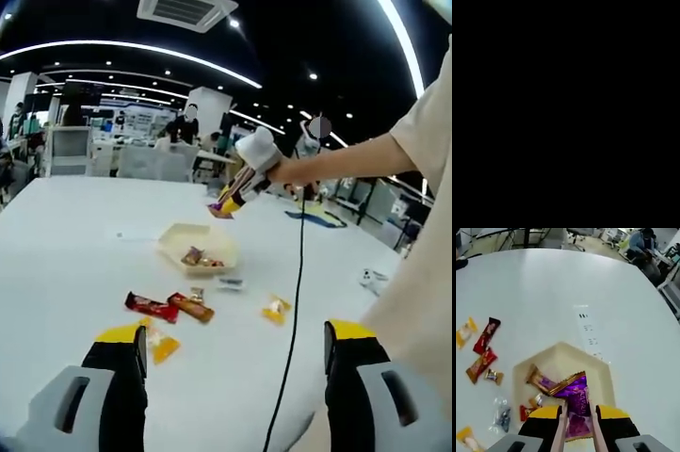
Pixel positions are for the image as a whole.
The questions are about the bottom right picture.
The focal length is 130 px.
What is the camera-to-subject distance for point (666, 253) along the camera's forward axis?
2.307 meters

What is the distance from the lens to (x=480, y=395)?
0.680 feet

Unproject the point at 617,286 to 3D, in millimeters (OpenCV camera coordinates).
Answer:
(209, -233, 497)

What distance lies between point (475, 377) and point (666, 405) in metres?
0.521

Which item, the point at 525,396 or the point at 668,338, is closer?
the point at 525,396

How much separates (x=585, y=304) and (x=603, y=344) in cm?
14.6

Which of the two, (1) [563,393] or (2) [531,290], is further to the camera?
(2) [531,290]

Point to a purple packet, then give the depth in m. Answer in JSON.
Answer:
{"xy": [575, 405], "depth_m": 0.117}

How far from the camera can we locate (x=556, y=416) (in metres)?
0.080

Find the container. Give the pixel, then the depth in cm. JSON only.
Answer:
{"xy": [565, 362], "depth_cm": 27.7}

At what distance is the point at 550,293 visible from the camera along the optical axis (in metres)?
0.383

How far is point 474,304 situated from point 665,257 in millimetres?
4439

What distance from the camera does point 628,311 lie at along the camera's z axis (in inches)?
16.95

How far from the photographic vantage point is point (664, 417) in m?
0.256

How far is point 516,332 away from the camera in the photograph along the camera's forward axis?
296 mm

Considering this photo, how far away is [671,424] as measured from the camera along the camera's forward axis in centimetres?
24.4

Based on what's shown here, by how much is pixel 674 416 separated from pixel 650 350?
255 millimetres

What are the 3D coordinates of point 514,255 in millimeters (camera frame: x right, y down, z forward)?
(-259, -393, 473)

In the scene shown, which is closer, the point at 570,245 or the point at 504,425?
the point at 504,425
